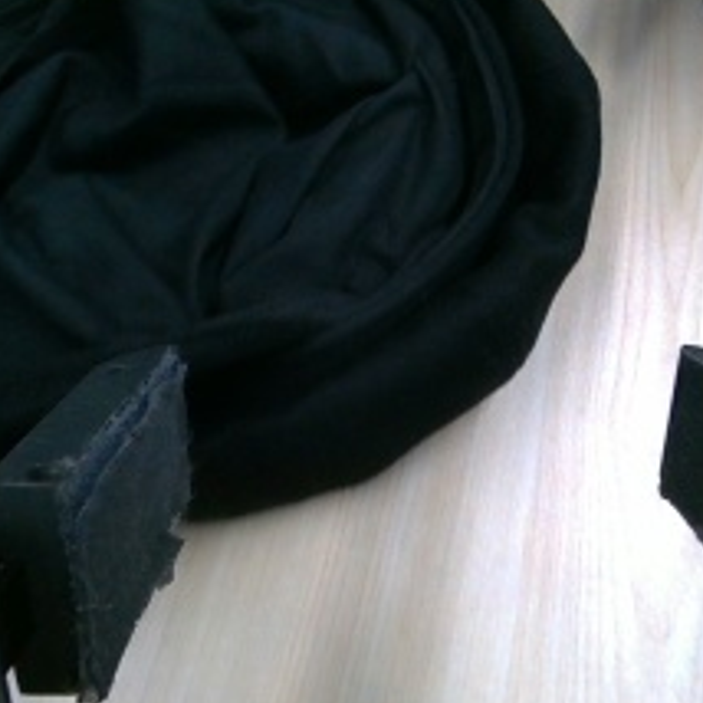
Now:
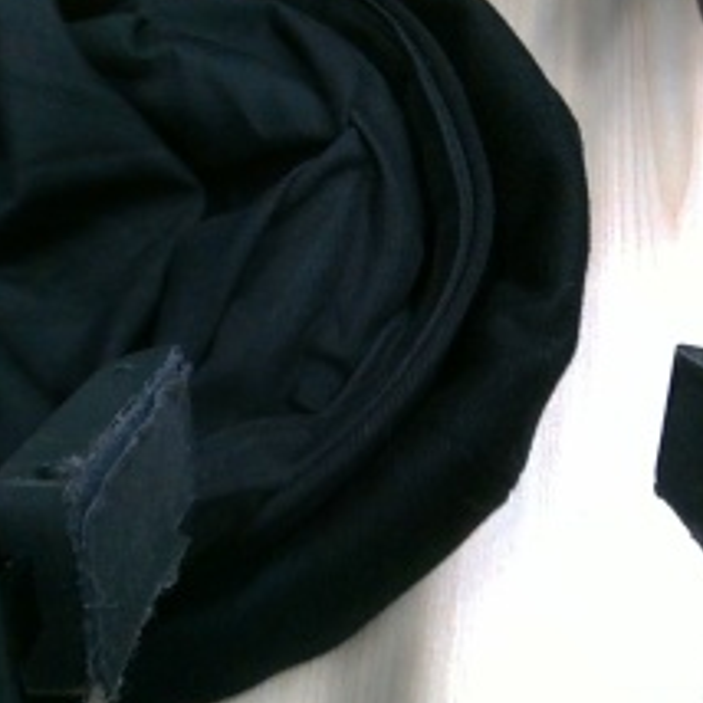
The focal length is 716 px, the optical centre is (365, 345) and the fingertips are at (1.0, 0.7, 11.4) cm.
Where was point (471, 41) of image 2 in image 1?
[515, 18]
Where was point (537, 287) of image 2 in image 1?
[554, 200]
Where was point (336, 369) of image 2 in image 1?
[383, 266]
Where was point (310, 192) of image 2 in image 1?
[375, 119]
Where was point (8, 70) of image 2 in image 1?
[148, 6]
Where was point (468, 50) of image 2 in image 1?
[512, 25]
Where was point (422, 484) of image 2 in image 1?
[450, 333]
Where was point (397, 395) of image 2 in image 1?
[433, 265]
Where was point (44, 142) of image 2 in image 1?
[167, 65]
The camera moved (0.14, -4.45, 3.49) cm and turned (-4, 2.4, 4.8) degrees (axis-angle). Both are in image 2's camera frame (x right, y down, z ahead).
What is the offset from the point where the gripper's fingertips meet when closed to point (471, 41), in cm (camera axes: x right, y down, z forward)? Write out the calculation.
Match in image 1: (515, 18)
Lens distortion: small
Without the rotation = (515, 18) rotated by (4, -2.4, -4.8) degrees = (458, -52)
Disparity in y = -52 − 41 = -93 px
Pixels from centre = -52 − 345 = -397 px
Depth = (focal length × move down − pixels from centre × move ahead) / disparity = (716 × (-4.45) − (-397) × 3.49) / (-93) = (-3186.2 − (-1385.53)) / (-93) = -1800.67 / (-93) = 19.4 cm
Right of the camera = (x − centre x) × depth / focal length = (471 − 365) × 19.4 / 716 = 2.9 cm
Down from the camera = (y − centre y) × depth / focal length = (41 − 345) × 19.4 / 716 = -8.2 cm
Offset = (right, down, depth) − fingertips = (2.9, -8.2, 19.4) − (1.0, 0.7, 11.4) = (1.9, -8.9, 8.0) cm
Between the fingers? no
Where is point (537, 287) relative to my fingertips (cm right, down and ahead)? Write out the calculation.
Match in image 1: (554, 200)
Lens distortion: small
Without the rotation = (554, 200) rotated by (4, -2.4, -4.8) degrees = (510, 135)
Disparity in y = 135 − 287 = -152 px
Pixels from centre = 135 − 345 = -210 px
Depth = (focal length × move down − pixels from centre × move ahead) / disparity = (716 × (-4.45) − (-210) × 3.49) / (-152) = (-3186.2 − (-732.9)) / (-152) = -2453.3 / (-152) = 16.1 cm
Right of the camera = (x − centre x) × depth / focal length = (537 − 365) × 16.1 / 716 = 3.9 cm
Down from the camera = (y − centre y) × depth / focal length = (287 − 345) × 16.1 / 716 = -1.3 cm
Offset = (right, down, depth) − fingertips = (3.9, -1.3, 16.1) − (1.0, 0.7, 11.4) = (2.9, -2.0, 4.7) cm
Between the fingers? no
